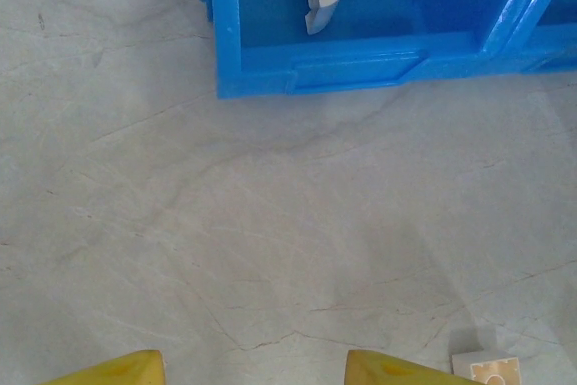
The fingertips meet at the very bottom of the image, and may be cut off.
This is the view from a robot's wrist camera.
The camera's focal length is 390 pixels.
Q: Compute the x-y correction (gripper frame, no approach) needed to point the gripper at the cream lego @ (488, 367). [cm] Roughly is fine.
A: right 15 centimeters, down 11 centimeters
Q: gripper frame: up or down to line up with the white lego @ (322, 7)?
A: up
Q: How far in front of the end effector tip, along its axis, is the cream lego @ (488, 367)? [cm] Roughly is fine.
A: 11 centimeters
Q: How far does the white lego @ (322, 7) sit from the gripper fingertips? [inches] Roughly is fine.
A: 8 inches
